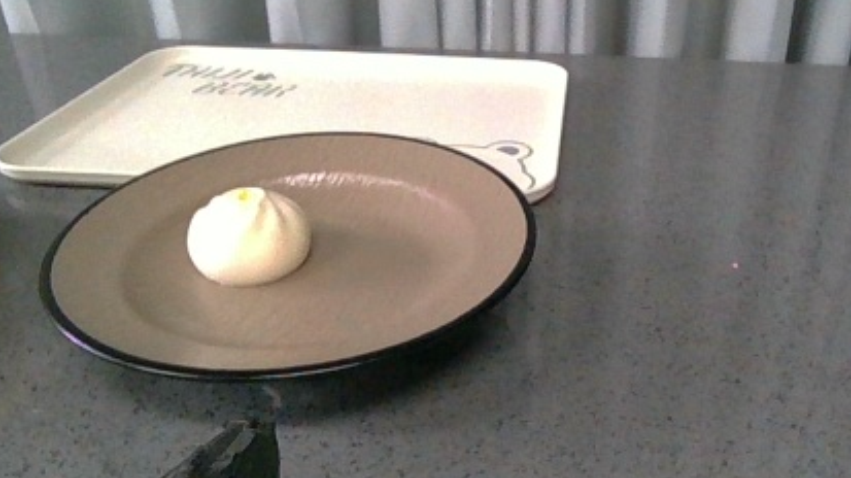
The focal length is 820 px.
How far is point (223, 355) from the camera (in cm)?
31.6
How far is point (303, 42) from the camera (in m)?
0.802
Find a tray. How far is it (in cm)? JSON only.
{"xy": [182, 101], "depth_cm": 65.9}
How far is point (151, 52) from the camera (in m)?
0.727
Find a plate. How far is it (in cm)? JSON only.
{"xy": [425, 235], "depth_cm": 42.9}
